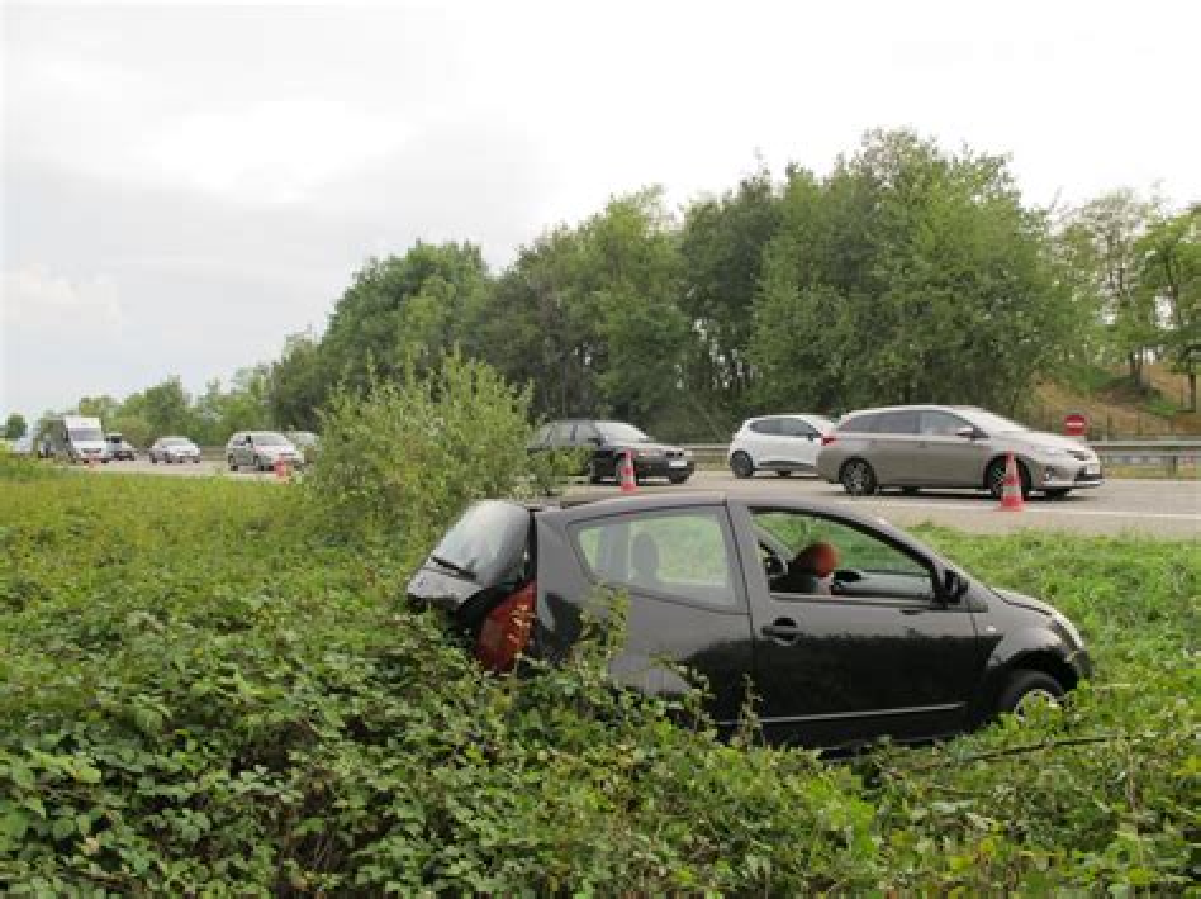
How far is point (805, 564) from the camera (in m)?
5.547
